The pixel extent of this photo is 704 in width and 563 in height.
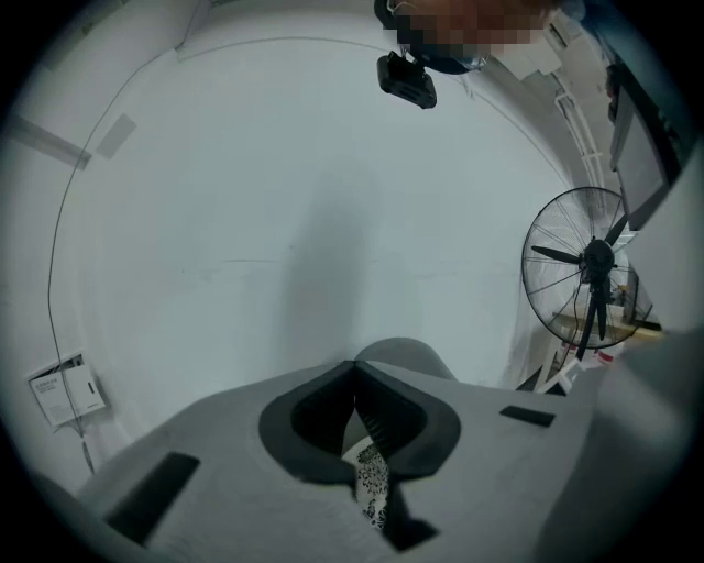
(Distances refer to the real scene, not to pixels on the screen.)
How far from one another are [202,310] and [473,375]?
1.133 metres

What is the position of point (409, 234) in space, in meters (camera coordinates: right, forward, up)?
(0.184, 0.506, 0.147)

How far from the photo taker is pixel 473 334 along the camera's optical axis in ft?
2.031

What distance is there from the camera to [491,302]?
0.634 m

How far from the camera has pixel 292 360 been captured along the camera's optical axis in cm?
44.8

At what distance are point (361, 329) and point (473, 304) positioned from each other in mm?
496

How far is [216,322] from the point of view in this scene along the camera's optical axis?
0.388m

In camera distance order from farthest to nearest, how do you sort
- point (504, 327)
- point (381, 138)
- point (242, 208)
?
1. point (504, 327)
2. point (381, 138)
3. point (242, 208)

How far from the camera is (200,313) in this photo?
1.227ft

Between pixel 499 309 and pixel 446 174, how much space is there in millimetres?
681

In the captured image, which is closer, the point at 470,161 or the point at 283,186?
the point at 283,186

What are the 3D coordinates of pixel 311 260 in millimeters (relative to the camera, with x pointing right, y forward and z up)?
(-110, 443, 56)

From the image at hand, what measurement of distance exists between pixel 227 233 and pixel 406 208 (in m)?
0.538

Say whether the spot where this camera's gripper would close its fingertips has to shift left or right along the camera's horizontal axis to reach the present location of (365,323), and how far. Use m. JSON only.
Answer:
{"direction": "right", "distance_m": 0.033}

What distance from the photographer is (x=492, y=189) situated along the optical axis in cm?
59.8

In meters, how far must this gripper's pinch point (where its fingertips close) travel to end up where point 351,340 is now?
0.398

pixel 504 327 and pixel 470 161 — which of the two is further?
pixel 504 327

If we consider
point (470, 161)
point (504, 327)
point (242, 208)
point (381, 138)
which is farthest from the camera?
point (504, 327)

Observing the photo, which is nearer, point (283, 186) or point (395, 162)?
point (283, 186)

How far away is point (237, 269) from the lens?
39.5cm

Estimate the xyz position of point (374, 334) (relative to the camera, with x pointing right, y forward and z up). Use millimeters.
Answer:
(69, 502, -171)

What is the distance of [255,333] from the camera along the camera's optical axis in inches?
16.51

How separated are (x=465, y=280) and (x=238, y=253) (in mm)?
781

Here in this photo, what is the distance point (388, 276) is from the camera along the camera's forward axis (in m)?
0.500

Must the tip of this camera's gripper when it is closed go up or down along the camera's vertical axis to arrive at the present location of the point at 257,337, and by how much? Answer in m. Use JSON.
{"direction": "down", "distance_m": 0.108}

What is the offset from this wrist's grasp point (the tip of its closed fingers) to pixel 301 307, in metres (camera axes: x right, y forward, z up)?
(-0.148, 0.336, -0.021)

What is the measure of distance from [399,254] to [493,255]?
1.656 feet
